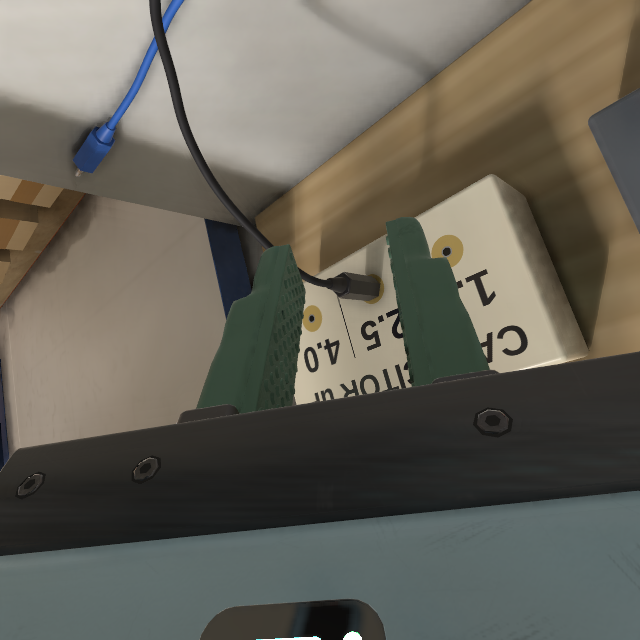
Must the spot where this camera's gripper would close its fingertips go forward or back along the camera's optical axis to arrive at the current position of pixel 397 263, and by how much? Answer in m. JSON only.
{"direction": "back", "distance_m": 0.031}

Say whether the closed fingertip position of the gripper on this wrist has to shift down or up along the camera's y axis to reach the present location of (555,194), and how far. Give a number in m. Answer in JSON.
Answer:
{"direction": "up", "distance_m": 0.050}

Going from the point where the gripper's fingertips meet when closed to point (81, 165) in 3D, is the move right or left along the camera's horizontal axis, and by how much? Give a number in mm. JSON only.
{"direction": "left", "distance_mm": 159}

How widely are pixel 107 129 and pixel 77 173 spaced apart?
0.161 ft

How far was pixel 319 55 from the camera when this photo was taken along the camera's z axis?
0.862 feet

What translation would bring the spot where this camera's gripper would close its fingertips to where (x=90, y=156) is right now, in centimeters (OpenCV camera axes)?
(-15.0, -8.0, 12.4)

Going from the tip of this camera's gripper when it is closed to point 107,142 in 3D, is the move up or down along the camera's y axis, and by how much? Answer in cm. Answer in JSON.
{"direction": "up", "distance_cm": 8.7}

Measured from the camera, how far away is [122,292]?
0.633m

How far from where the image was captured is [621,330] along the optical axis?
232mm

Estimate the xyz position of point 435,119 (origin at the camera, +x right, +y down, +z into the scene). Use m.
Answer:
(0.079, -0.136, 0.303)

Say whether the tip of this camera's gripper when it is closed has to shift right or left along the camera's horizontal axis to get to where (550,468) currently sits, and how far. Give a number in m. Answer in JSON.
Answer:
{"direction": "right", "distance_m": 0.018}

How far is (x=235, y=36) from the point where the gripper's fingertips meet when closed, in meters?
0.164

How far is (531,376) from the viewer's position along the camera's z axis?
0.062 metres

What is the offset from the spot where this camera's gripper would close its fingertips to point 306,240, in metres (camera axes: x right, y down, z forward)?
(-0.019, -0.047, 0.229)

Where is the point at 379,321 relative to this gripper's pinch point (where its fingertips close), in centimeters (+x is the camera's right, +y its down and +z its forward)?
(2.8, 2.2, 11.7)

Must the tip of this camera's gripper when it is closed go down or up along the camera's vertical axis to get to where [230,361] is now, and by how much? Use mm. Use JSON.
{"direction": "down", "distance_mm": 31}

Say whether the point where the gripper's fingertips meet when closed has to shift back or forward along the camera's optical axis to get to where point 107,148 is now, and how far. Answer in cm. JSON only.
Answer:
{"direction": "forward", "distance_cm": 12.1}

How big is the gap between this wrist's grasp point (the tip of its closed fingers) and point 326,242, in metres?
0.219

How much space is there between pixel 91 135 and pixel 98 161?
1.8 cm
